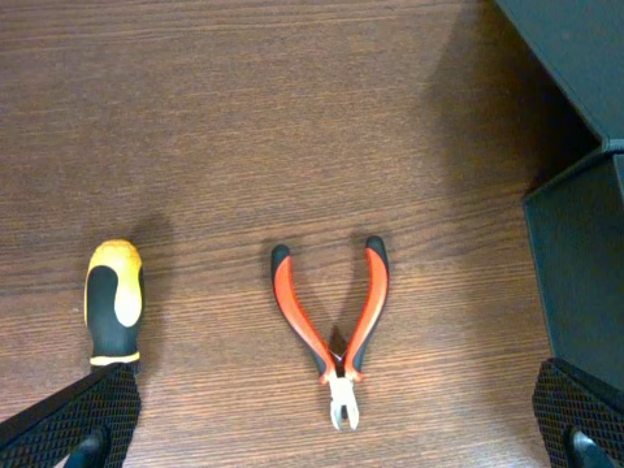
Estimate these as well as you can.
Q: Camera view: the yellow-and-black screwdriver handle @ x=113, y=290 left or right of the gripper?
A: I'd say left.
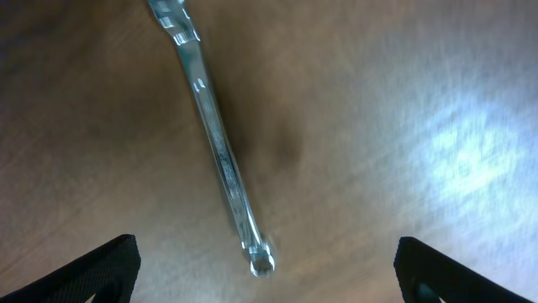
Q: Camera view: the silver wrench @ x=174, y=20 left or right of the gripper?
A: I'd say left.
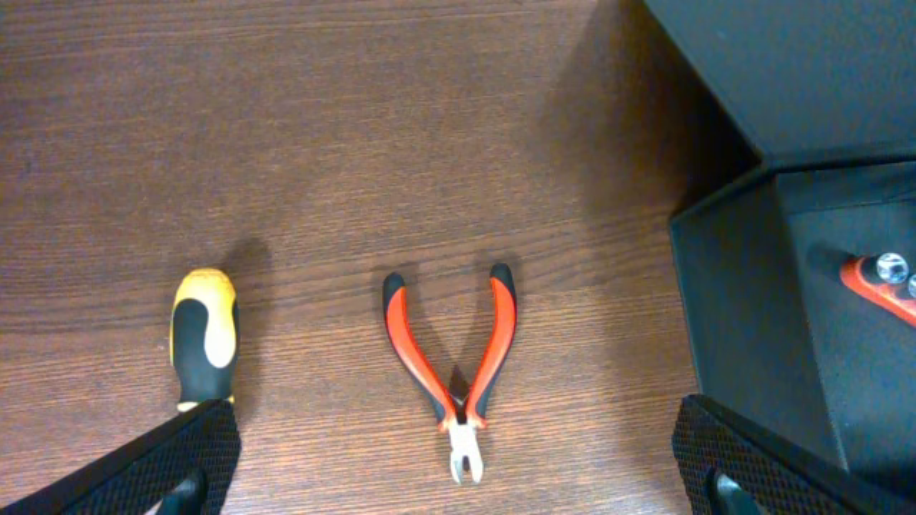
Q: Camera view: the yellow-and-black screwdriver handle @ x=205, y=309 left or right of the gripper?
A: I'd say left.
